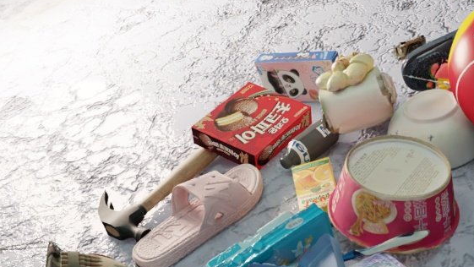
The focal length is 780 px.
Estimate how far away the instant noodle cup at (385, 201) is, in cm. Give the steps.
Edge pixels: (327, 208), (459, 208)
Real span ≈ 17.4 cm
Span in the image = 459 − 327 = 132 px
Distance = focal length × real span / span in the image = 780 × 17.4 / 132 = 102.8 cm
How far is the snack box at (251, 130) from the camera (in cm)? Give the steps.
Edge pixels: (192, 137), (311, 110)
Real span ≈ 20.2 cm
Span in the image = √((311 − 192)² + (137 − 110)²) = 122 px
Distance = focal length × real span / span in the image = 780 × 20.2 / 122 = 129.1 cm
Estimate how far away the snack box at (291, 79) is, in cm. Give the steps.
Edge pixels: (254, 62), (336, 57)
Real span ≈ 14.3 cm
Span in the image = √((336 − 254)² + (62 − 57)²) = 82 px
Distance = focal length × real span / span in the image = 780 × 14.3 / 82 = 136.0 cm
